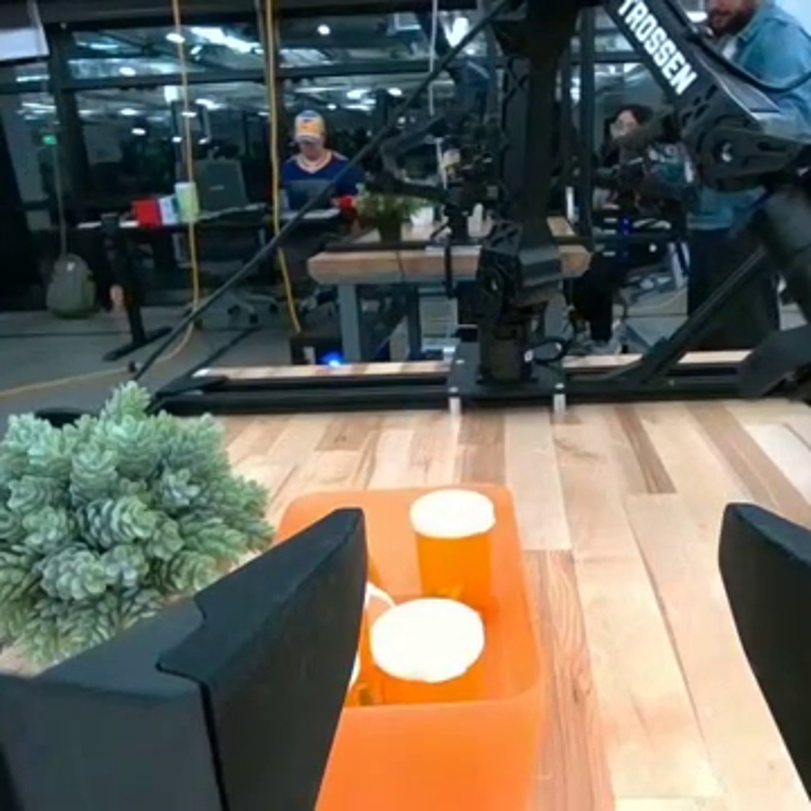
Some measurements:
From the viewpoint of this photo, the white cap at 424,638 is two hundred ninety-three millimetres away.
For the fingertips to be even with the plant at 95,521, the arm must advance one hundred seventy-eight millimetres.
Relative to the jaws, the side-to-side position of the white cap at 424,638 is thirty-four millimetres to the left.
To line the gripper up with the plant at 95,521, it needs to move one hundred seventy-six millimetres to the left.
